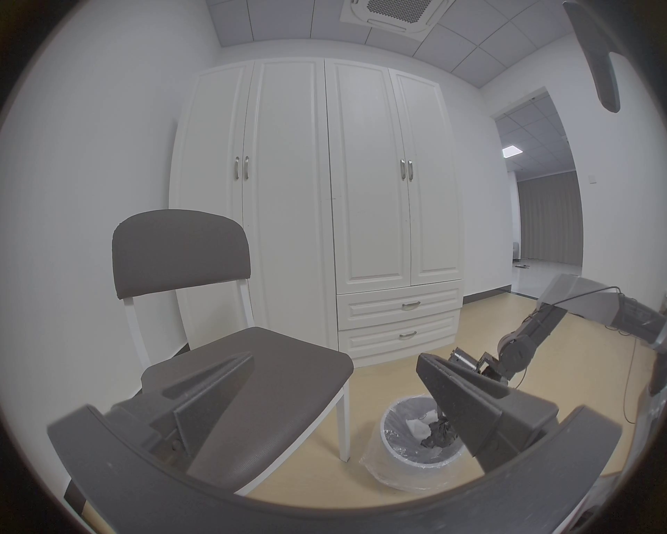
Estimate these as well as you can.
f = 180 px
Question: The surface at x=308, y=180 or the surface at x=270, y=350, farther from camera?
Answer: the surface at x=308, y=180

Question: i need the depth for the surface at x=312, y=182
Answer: 757 mm

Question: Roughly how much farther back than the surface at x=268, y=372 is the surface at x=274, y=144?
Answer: 387 mm

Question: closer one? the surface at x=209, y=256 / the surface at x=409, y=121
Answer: the surface at x=209, y=256

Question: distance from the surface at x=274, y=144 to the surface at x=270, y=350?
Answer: 832 mm

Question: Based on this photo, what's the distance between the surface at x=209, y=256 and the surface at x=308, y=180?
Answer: 529 mm

